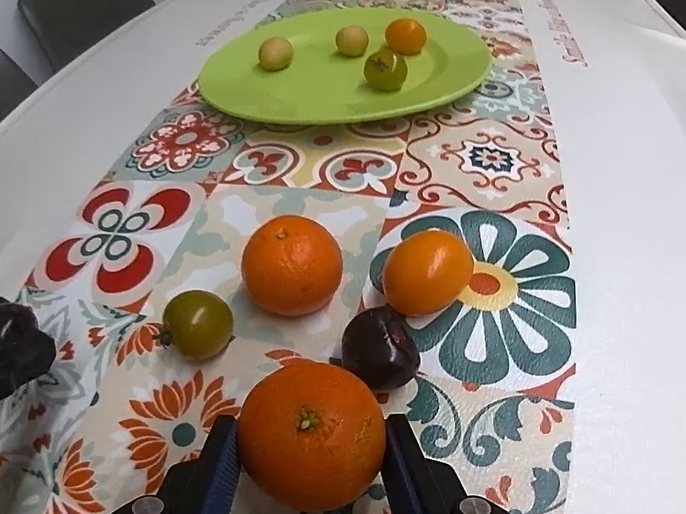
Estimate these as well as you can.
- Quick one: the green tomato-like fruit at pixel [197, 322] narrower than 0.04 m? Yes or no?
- Yes.
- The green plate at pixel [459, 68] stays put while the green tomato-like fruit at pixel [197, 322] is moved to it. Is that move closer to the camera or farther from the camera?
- Farther.
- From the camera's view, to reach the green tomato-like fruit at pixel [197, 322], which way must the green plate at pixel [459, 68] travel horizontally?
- Left.
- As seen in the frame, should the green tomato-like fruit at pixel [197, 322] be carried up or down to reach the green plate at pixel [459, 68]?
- Up.
